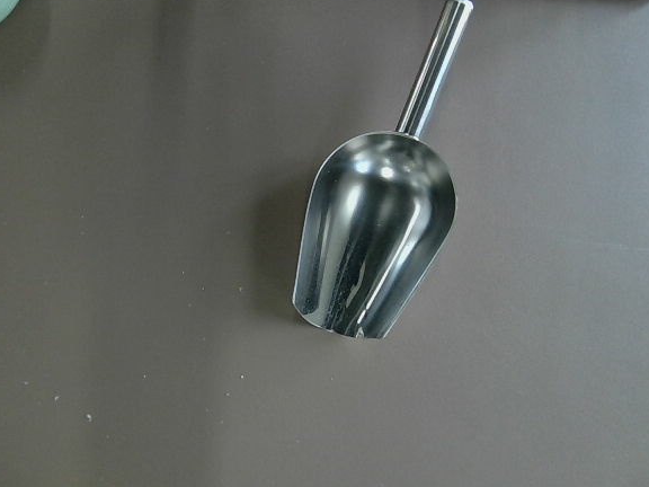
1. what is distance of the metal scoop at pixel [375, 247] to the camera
approximately 370 mm
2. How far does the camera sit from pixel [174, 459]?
approximately 379 mm
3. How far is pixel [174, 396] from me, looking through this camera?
approximately 379 mm
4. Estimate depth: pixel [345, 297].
approximately 371 mm
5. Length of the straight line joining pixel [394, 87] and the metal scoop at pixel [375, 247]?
approximately 123 mm
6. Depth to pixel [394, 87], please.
approximately 390 mm
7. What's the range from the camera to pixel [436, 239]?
approximately 359 mm
